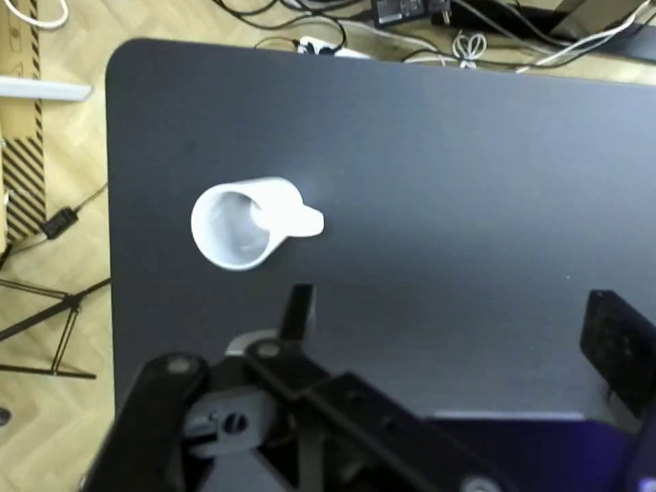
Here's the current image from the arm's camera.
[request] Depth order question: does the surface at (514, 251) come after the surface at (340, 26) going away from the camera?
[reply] No.
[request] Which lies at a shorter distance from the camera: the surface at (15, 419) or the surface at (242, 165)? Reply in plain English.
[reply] Going with the surface at (242, 165).
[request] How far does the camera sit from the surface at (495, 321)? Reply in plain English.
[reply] It's about 22.8 inches away.
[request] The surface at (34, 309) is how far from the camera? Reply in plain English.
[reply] Depth: 84.9 inches.
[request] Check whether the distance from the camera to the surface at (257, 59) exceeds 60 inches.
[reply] No.
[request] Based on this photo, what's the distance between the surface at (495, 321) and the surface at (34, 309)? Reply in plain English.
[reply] Around 83.6 inches.
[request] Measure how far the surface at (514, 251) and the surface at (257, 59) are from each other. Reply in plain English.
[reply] Looks like 14.5 inches.
